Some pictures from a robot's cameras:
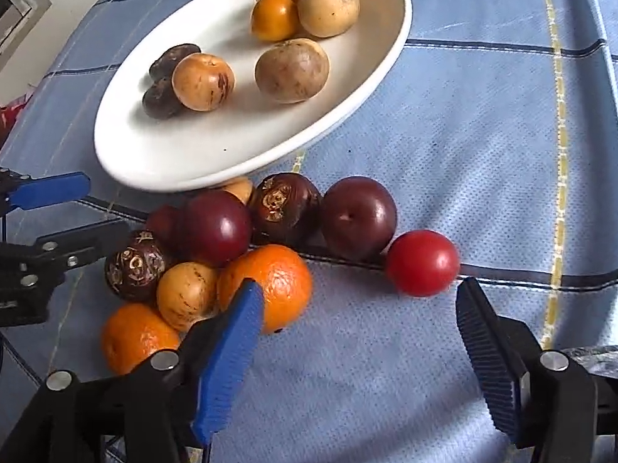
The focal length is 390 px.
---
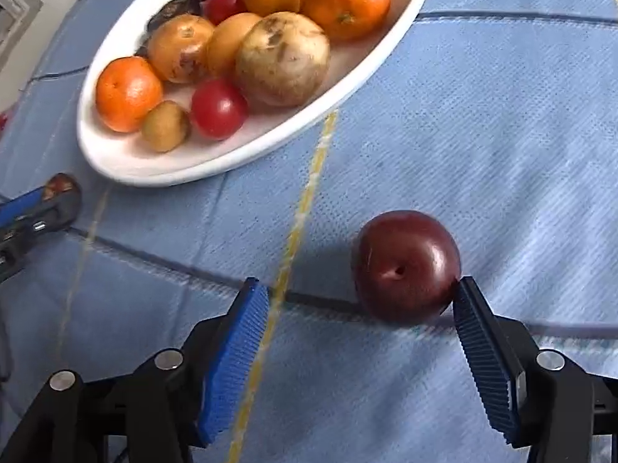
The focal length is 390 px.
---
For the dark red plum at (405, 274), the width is 0.035 meters.
